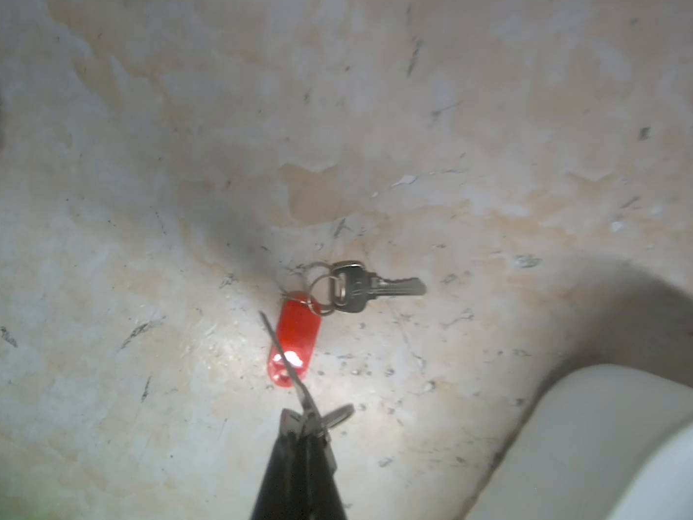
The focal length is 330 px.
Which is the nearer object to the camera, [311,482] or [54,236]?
[311,482]

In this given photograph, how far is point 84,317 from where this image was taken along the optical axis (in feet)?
0.50

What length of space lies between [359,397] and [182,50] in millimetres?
189

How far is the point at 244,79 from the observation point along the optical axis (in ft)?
0.50

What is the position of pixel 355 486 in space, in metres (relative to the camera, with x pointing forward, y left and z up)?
(0.194, -0.004, -0.126)

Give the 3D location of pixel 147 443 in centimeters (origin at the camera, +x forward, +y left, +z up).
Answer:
(16.8, 11.0, -9.5)

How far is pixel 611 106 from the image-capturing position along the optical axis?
0.621ft

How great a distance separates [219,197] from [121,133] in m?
0.05

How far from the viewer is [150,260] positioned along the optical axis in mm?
156

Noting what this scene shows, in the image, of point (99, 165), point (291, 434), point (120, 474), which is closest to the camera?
point (291, 434)

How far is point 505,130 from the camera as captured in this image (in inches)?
7.11

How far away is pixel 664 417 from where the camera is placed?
0.479ft

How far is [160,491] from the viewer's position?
0.17 m

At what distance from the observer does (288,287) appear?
0.560 ft

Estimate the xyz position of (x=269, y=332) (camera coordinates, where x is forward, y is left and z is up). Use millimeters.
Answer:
(172, 42, -36)

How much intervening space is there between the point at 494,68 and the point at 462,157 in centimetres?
4.2

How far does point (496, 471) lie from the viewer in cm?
20.1

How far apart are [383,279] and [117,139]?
0.483 ft

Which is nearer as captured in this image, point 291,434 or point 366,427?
point 291,434

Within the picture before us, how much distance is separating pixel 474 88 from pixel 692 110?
120mm

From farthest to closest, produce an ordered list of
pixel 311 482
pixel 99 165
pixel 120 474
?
pixel 120 474 > pixel 99 165 > pixel 311 482

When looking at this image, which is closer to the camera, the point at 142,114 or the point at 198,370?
the point at 142,114

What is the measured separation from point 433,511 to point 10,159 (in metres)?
0.29
